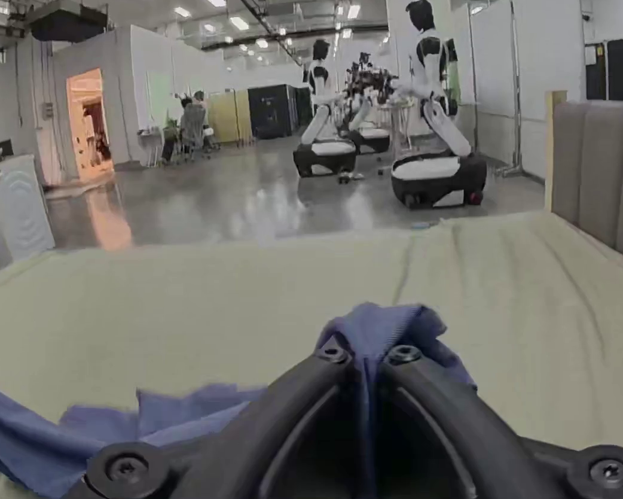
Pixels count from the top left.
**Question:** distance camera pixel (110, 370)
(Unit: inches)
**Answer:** Approximately 20.5 in.

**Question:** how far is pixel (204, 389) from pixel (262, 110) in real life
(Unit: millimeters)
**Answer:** Approximately 7972 mm.

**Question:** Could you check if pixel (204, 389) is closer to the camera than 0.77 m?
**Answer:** Yes.

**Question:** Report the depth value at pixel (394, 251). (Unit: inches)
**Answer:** Approximately 32.4 in.

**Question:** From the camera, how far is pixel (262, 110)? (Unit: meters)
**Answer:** Approximately 7.586 m.

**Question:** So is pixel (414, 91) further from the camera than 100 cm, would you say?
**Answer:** Yes.

